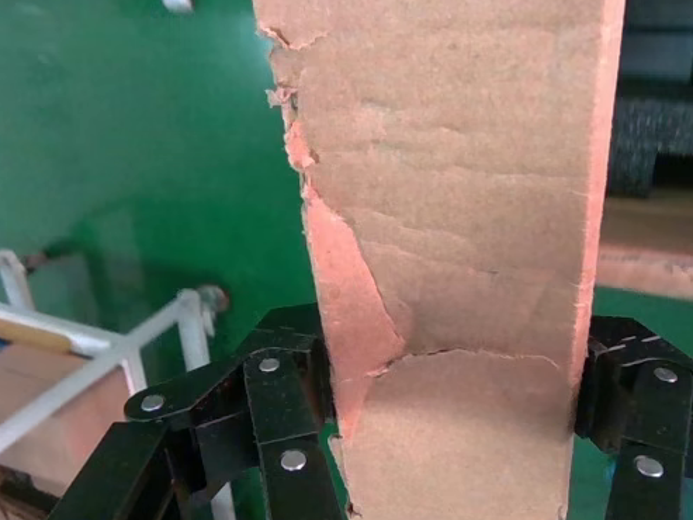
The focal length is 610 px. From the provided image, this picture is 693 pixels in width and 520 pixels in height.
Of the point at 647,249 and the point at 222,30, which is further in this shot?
the point at 222,30

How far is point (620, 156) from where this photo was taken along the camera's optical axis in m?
0.491

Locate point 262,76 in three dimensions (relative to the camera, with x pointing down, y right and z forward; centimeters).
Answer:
(-41.1, -18.6, 139.4)

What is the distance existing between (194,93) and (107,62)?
0.853 ft

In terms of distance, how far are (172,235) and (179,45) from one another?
0.539 m

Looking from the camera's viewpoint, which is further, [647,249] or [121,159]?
[121,159]

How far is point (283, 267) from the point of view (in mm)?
1639

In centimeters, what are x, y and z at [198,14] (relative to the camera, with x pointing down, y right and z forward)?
(-54.5, -32.5, 139.1)

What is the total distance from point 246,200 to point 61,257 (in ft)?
2.694

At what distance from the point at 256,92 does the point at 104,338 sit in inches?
25.84

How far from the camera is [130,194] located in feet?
5.780

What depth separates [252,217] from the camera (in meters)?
1.602

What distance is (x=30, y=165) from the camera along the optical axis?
6.195 feet

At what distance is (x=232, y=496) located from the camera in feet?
6.494

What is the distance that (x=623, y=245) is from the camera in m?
0.414

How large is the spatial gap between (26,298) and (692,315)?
1.839m

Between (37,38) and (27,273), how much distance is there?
75.2 cm

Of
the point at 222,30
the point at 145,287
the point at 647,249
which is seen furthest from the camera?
the point at 145,287

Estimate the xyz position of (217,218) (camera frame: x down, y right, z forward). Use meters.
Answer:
(-0.110, -0.341, 1.658)

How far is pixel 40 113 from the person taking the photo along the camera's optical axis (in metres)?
1.763

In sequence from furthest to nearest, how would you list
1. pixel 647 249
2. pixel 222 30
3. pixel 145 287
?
pixel 145 287, pixel 222 30, pixel 647 249

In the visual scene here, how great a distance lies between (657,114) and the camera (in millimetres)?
461
